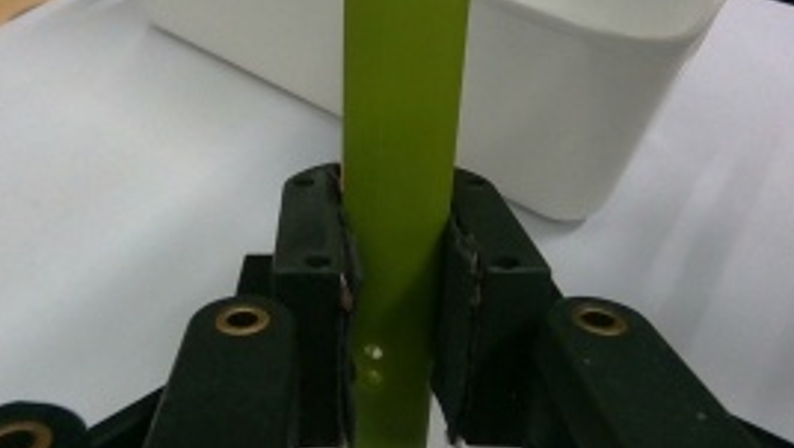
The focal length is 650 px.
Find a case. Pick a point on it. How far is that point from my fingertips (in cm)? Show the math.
Where the fingertips would meet: at (377, 242), depth ~ 11.4 cm
Case: at (407, 123), depth ~ 8.3 cm
Forward = object depth - fingertip depth = 8.3 - 11.4 = -3.1 cm
Right of the fingertips ~ 0.1 cm
Down from the fingertips ~ -1.7 cm
Distance = sqrt(forward**2 + right**2 + down**2) = sqrt((-3.1)**2 + 0.1**2 + (-1.7)**2) = 3.5 cm
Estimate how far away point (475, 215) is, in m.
0.09
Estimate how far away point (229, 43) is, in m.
0.32
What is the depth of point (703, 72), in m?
0.33
